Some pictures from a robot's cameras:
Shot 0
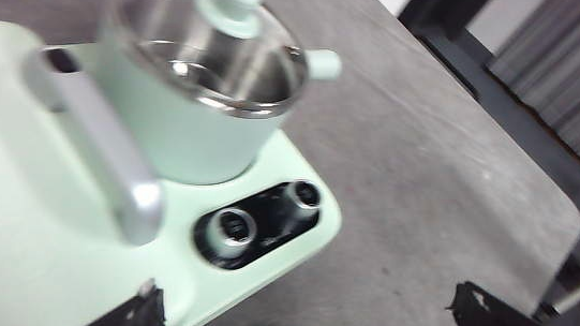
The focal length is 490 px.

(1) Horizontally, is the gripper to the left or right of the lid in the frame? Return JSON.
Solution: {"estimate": "right"}
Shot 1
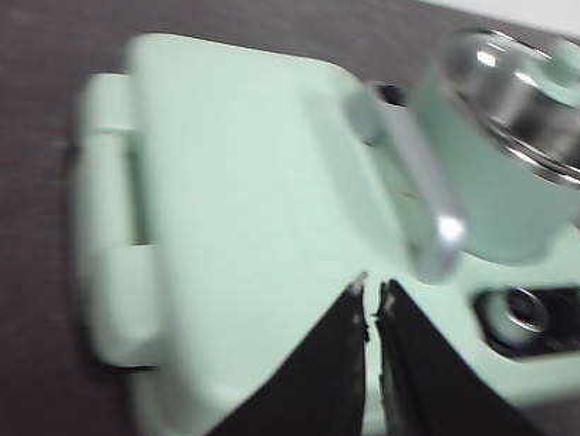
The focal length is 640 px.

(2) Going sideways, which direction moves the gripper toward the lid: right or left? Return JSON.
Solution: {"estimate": "right"}
